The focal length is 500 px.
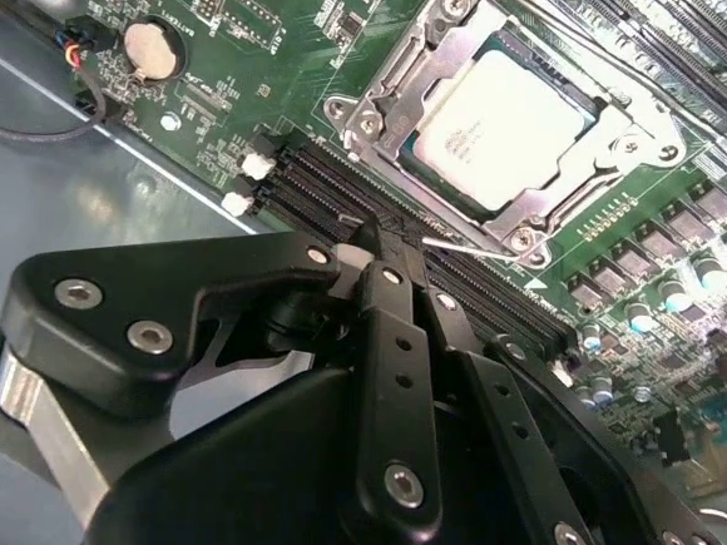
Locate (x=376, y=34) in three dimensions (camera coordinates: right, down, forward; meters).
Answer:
(0.004, -0.076, 0.157)

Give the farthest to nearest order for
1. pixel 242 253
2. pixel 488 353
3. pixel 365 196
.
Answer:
1. pixel 365 196
2. pixel 488 353
3. pixel 242 253

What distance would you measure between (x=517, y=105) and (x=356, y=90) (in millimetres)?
54

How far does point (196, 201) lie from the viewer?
0.664 feet

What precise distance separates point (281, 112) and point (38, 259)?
126 mm

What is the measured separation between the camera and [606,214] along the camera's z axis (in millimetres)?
175

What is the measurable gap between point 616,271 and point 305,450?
0.151 metres

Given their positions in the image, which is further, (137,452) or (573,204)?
(573,204)

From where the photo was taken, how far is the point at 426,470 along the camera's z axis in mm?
66

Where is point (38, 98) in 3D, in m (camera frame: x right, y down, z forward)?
(-0.127, -0.068, 0.189)

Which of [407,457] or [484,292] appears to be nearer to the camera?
[407,457]

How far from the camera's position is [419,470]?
0.066 m

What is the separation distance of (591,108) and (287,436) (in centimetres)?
13.5

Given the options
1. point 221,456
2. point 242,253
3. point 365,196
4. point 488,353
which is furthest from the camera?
point 365,196

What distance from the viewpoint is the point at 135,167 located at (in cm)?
19.6

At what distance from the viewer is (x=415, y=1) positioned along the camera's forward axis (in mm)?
149

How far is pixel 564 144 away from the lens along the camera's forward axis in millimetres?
156

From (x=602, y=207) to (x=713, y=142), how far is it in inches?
1.44

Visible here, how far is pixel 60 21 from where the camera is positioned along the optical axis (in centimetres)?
19.8

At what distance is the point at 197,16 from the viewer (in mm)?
168

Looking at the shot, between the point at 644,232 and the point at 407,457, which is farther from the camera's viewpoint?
the point at 644,232

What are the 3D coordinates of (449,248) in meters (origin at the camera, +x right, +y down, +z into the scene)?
(0.034, -0.009, 0.197)

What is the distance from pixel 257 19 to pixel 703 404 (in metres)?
0.234
